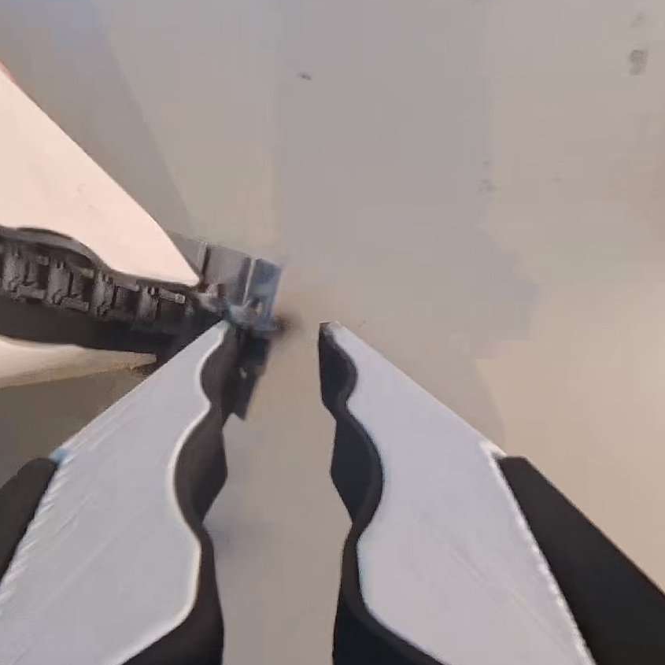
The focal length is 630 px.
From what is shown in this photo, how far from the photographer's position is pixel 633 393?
164 mm

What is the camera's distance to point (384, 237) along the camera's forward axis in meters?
0.16

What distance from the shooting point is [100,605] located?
0.07 metres

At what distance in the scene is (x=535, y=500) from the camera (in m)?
0.09

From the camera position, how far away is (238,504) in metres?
0.17

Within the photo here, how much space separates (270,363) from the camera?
6.57 inches

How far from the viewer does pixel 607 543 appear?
0.08 meters

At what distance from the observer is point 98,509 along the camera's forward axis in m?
0.08
